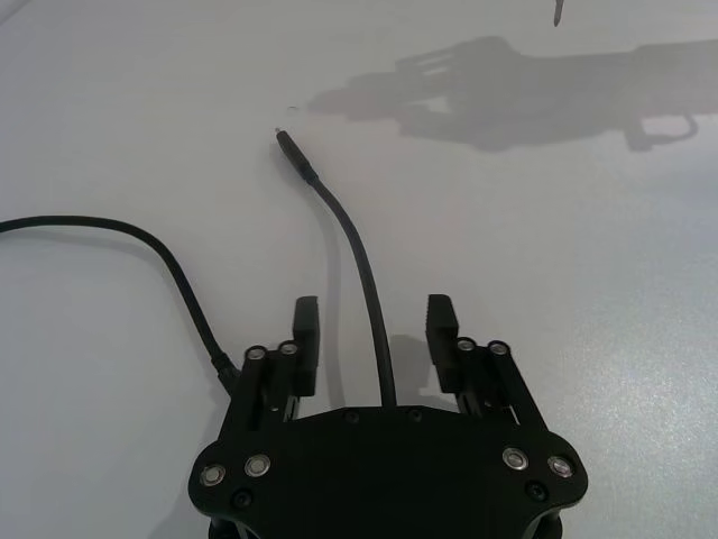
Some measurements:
The actual distance between point (681, 303) and point (537, 451) is close to thirteen centimetres.
Measured from the camera, point (537, 451) is ten centimetres away.
Along the camera's viewing axis, point (515, 517) is eight centimetres out.
Measured from the camera, point (636, 466) is fifteen centimetres away.
In camera coordinates, point (561, 36) has a depth of twenty-eight centimetres.
